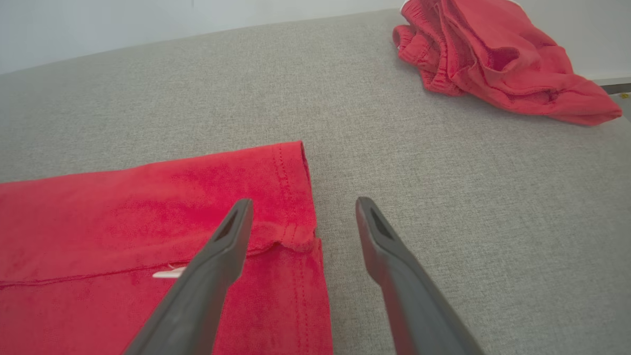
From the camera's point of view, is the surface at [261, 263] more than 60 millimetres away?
yes
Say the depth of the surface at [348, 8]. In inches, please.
Depth: 19.9 inches.
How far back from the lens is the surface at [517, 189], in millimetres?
Close to 177 millimetres.
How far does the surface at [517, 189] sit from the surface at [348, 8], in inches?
I get 18.4 inches.
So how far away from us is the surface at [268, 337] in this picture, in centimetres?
Maybe 12.8 centimetres.
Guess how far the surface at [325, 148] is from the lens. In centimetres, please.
It's about 20.2 centimetres away.
